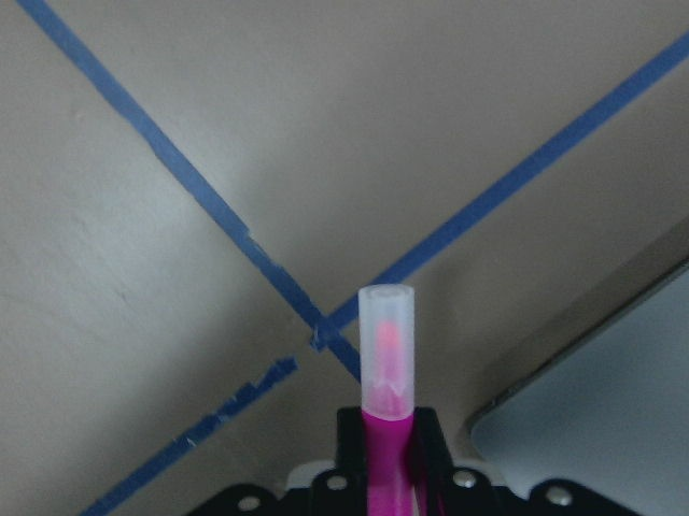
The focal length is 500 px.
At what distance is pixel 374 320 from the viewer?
0.15 m

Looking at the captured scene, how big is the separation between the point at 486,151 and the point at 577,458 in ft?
0.50

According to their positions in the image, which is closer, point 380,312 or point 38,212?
point 380,312

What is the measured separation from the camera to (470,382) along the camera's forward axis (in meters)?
0.23

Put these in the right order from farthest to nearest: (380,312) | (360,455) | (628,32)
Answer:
1. (628,32)
2. (380,312)
3. (360,455)

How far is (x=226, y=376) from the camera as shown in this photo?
0.24 meters

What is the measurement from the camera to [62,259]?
0.23 meters

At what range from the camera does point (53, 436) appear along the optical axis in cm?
24.7

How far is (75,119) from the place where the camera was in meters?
0.23

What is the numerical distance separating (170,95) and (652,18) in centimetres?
21.6

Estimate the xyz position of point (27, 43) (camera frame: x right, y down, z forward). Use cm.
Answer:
(-14.5, -9.6, 22.3)

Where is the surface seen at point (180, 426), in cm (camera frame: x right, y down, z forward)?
(-8.3, 8.3, 24.4)

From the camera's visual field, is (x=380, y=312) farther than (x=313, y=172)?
No

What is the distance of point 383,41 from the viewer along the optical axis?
221 millimetres

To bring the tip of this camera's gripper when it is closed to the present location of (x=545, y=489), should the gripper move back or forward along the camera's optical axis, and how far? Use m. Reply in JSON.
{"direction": "back", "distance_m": 0.053}

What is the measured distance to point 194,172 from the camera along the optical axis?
229 mm

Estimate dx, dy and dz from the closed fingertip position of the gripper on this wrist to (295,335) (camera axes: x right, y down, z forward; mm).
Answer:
(-37, -21, 76)

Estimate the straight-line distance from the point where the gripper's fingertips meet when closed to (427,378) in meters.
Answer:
0.08

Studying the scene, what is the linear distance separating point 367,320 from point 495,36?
0.15 m

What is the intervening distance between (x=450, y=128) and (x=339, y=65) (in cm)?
5.7

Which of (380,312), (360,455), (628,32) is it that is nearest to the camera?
(360,455)

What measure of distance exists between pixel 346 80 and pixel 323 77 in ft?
0.03

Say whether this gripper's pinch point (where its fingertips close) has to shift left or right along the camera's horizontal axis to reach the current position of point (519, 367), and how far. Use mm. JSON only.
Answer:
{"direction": "right", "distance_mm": 68}

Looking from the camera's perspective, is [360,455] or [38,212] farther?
[38,212]

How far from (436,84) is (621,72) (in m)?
0.08

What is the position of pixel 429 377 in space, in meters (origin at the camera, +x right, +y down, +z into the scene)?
(0.038, 0.057, 0.235)

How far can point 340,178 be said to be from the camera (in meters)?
0.23
